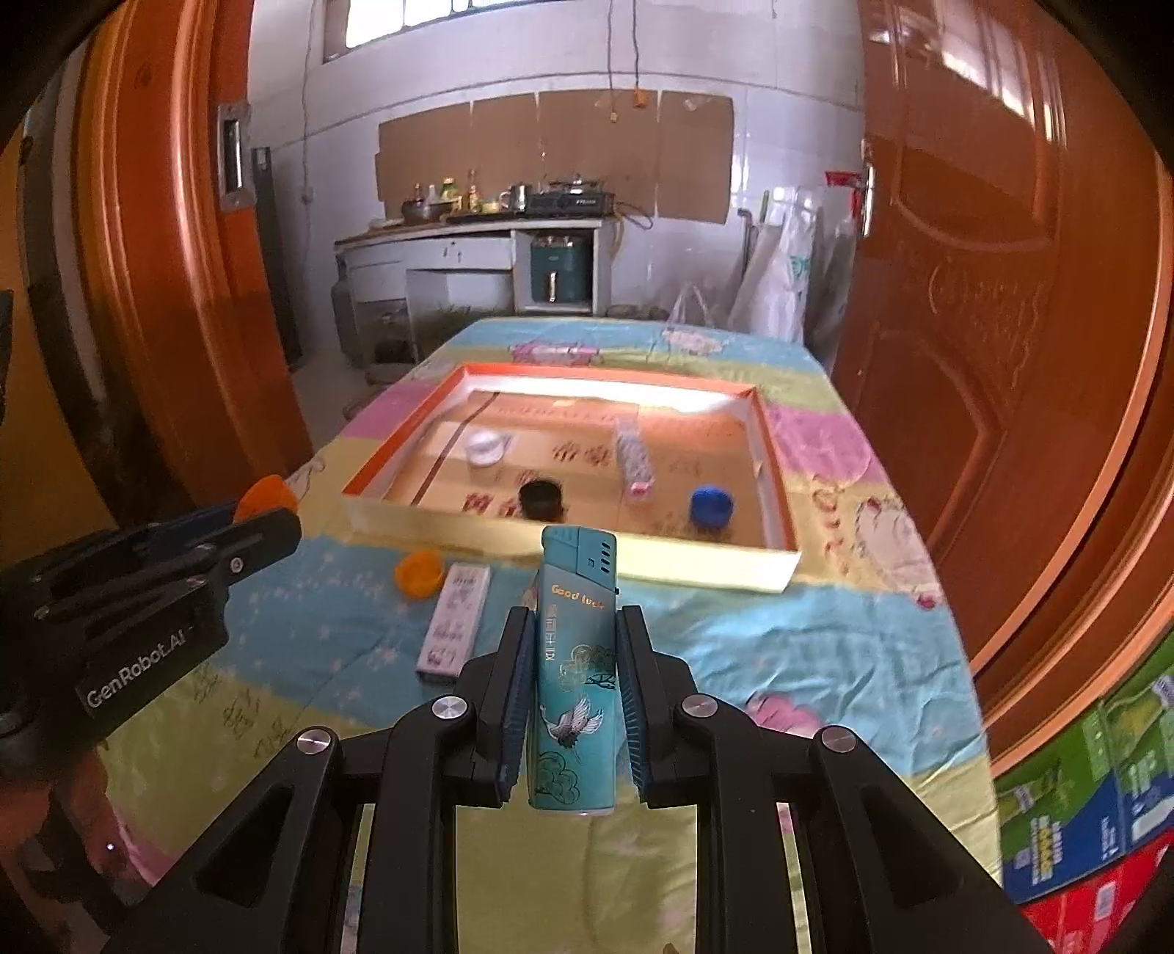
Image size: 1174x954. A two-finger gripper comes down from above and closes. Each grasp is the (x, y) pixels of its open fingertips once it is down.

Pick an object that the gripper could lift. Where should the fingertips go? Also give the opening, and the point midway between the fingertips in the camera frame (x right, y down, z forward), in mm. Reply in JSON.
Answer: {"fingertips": [[675, 506], [744, 522]], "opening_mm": 50, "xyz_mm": [91, 8, 307]}

